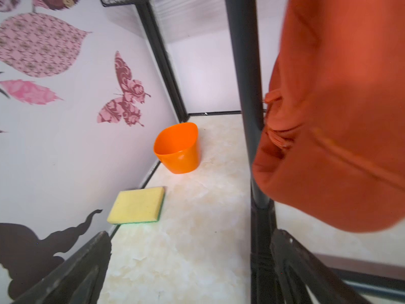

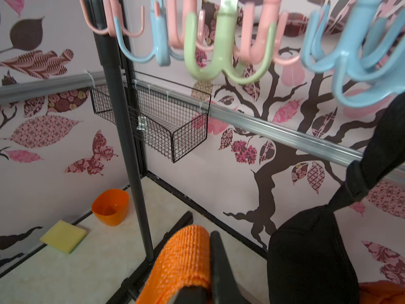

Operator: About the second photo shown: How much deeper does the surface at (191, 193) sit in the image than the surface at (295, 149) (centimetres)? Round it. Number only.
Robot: 34
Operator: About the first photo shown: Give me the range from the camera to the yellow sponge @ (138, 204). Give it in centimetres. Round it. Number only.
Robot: 35
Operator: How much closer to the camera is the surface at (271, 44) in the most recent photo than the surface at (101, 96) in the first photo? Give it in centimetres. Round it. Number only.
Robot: 24
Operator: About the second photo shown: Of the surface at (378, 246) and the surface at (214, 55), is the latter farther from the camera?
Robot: No.
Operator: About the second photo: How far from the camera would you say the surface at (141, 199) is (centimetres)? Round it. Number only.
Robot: 39
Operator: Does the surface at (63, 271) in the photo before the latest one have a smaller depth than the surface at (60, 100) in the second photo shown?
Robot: Yes.
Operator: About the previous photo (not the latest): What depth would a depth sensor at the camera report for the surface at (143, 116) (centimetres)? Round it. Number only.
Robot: 49
